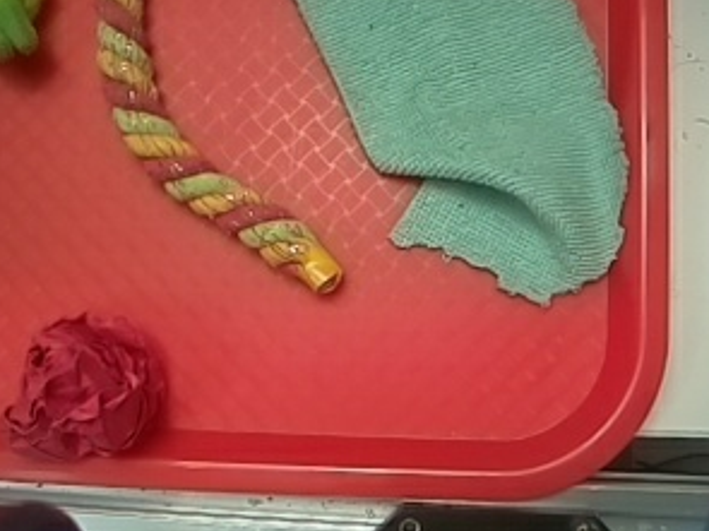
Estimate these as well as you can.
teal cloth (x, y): (486, 104)
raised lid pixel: no raised lid in this image
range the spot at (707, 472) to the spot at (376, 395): 12 cm
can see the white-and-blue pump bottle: no
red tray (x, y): (441, 380)
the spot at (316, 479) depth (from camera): 27 cm
